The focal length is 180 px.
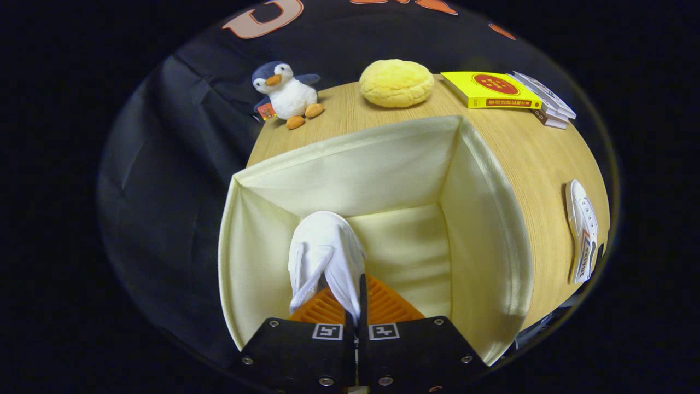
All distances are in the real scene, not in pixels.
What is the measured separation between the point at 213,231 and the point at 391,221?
68.7 centimetres

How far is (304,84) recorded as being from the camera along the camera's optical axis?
31.7 cm

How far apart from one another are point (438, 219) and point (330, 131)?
302mm

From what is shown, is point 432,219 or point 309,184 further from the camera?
point 432,219

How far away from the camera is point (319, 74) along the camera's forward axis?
0.465 meters

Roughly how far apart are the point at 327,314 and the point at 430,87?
1.367 ft

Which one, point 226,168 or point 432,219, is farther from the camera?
point 226,168

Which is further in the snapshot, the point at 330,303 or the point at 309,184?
the point at 309,184

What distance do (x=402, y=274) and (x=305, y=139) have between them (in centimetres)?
36.7

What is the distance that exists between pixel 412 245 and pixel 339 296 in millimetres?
147

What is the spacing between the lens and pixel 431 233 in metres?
0.218

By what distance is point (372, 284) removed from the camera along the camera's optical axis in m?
0.118

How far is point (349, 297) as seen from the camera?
3.91 inches

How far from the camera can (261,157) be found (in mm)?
416

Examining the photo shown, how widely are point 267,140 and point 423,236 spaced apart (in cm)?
47.2

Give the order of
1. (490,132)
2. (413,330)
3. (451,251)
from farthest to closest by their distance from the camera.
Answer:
(490,132), (451,251), (413,330)

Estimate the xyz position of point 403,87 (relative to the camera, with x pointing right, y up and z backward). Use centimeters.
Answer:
(8.9, 25.0, -26.0)

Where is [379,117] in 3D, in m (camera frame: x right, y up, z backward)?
(0.049, 0.211, -0.337)

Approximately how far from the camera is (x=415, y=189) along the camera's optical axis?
195mm

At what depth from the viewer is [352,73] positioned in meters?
0.463

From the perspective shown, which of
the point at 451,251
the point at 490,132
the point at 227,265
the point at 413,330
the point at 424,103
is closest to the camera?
the point at 413,330

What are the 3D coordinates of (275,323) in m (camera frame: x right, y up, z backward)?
(-0.039, -0.067, -0.062)

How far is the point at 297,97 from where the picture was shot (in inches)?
12.87
